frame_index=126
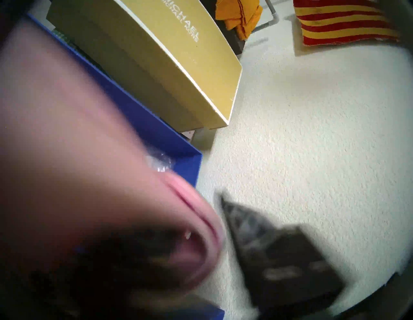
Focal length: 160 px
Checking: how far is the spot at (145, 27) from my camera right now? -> 13.3 cm
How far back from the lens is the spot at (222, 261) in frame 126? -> 20.3 cm
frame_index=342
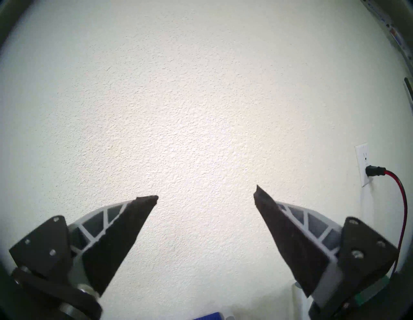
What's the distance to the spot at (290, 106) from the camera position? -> 32.9 cm
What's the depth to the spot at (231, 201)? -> 28.8 cm
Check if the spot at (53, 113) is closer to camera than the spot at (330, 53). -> yep
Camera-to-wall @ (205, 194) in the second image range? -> 28.2 cm
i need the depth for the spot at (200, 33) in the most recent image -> 31.6 cm
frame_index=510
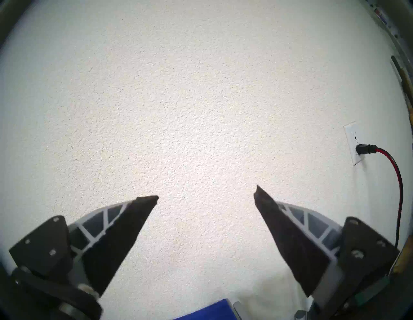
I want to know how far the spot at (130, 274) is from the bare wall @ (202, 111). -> 33.5 cm
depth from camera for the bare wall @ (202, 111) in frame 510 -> 29.8 cm
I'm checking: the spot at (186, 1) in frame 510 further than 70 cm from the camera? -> nope
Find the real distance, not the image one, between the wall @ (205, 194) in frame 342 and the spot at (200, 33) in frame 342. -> 34.1 cm
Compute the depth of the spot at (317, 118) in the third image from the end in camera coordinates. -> 23.3 cm
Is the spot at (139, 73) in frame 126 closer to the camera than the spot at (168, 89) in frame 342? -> yep
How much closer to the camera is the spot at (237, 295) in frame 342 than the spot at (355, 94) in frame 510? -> 11.7 cm
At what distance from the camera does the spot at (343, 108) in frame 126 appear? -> 21.3 cm
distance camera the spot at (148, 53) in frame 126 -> 15.6 cm
